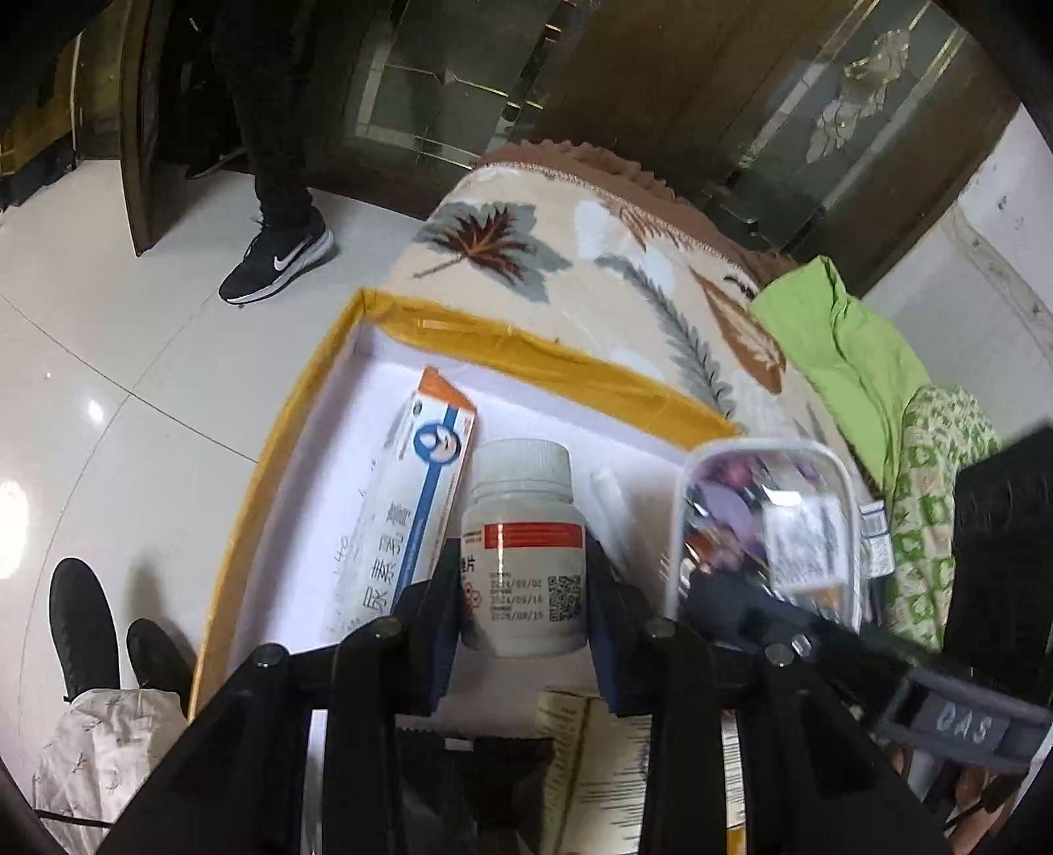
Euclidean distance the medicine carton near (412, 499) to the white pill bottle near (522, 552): 2.5 in
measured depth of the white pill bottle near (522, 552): 3.9 in
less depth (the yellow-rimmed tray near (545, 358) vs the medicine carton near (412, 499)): the medicine carton
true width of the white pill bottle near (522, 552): 1.3 in
